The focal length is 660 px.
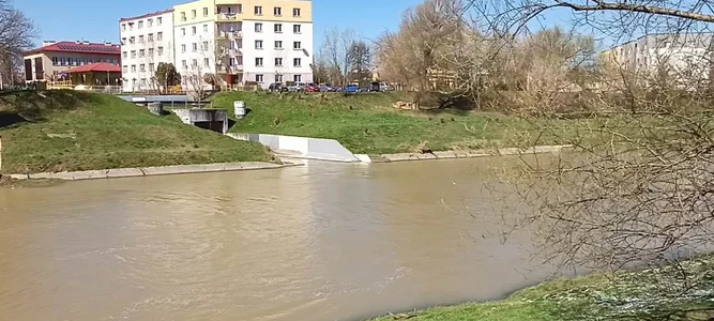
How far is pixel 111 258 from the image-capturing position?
517 inches

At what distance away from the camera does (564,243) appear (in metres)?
6.28

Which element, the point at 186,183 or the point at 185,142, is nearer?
the point at 186,183

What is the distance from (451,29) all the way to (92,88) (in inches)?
2497

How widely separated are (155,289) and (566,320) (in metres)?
6.77

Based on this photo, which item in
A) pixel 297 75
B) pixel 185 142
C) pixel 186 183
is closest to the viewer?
pixel 186 183

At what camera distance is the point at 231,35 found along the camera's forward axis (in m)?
73.4

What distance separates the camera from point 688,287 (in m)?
7.48

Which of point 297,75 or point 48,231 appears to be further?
point 297,75

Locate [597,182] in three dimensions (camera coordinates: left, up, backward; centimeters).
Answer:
(-196, -18, -550)

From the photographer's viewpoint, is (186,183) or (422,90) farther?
(422,90)

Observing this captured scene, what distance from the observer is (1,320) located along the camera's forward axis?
30.3ft

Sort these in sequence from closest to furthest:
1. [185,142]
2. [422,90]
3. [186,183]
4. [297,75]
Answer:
[186,183] < [185,142] < [422,90] < [297,75]

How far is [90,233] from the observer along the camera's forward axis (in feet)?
50.8

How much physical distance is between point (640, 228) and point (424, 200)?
15023 mm

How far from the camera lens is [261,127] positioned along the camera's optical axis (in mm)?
43099

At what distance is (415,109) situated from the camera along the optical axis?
150 feet

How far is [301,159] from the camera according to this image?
3370 cm

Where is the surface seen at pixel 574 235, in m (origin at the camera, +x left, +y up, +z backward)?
(-2.39, -0.83, -7.42)

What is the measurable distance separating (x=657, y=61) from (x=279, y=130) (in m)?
36.9

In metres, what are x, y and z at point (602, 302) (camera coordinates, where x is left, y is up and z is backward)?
(-2.92, -1.70, -8.05)

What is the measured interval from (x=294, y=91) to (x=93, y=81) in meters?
37.1

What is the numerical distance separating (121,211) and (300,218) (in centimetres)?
540
